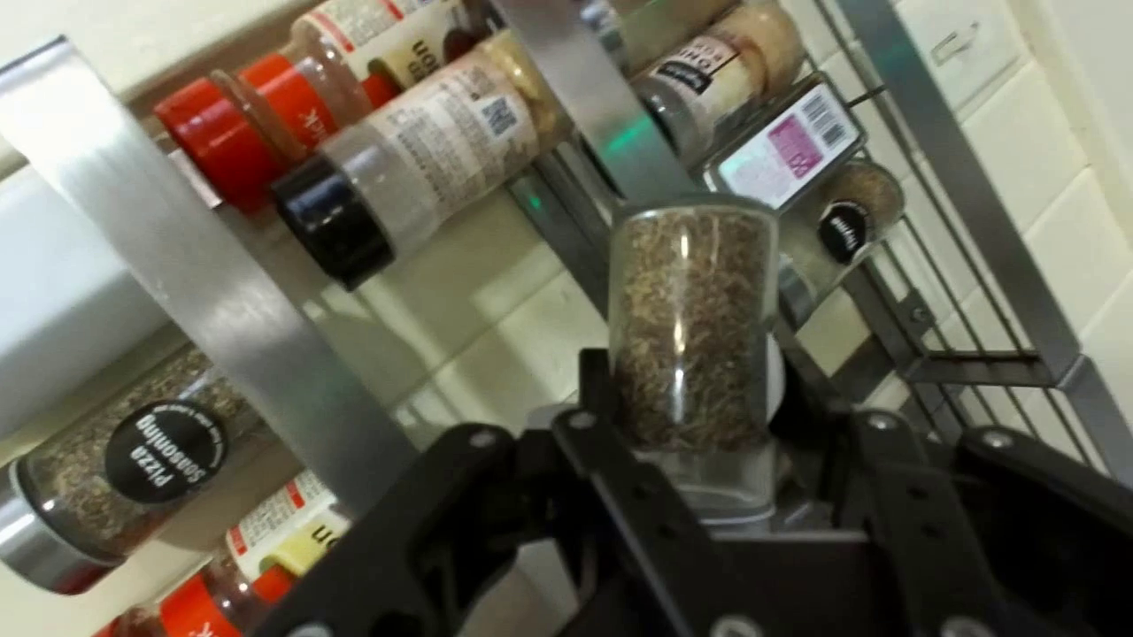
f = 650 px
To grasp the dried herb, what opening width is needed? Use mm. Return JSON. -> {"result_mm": 37}
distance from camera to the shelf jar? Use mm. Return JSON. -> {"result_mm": 192}
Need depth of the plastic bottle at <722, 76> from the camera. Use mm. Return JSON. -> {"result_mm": 276}
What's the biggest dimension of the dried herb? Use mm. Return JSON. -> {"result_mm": 56}
